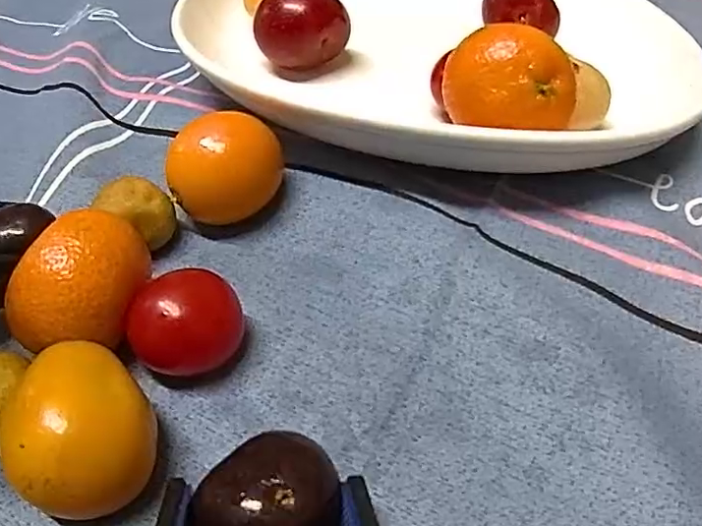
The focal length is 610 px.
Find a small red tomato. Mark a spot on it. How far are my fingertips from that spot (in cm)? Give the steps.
Where the fingertips would meet: at (275, 509), depth ~ 12.9 cm
Small red tomato: at (182, 320), depth ~ 15.0 cm
Forward = object depth - fingertip depth = 15.0 - 12.9 = 2.1 cm
Right of the fingertips ~ -2.3 cm
Down from the fingertips ~ -4.2 cm
Total distance = sqrt(forward**2 + right**2 + down**2) = sqrt(2.1**2 + (-2.3)**2 + (-4.2)**2) = 5.2 cm
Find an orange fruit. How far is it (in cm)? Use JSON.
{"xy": [73, 284], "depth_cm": 14.5}
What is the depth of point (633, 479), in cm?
12.5
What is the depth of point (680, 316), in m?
0.15
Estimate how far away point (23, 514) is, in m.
0.14
